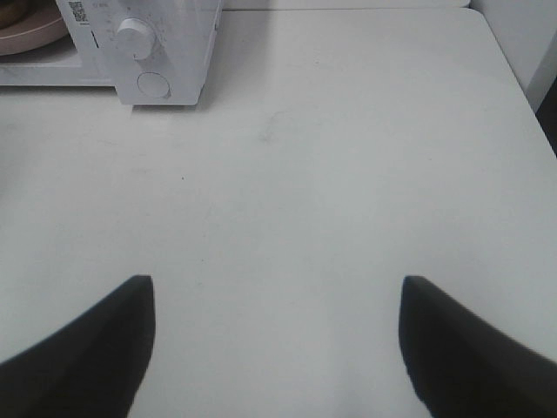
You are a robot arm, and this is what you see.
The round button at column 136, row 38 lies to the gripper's left.
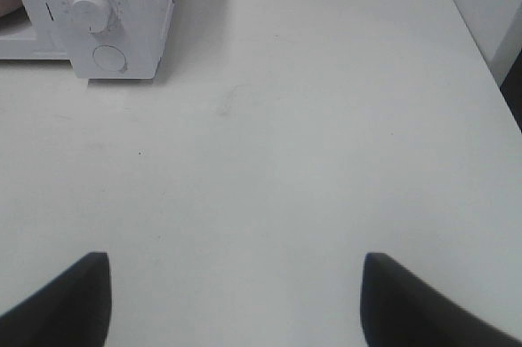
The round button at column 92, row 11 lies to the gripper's left.
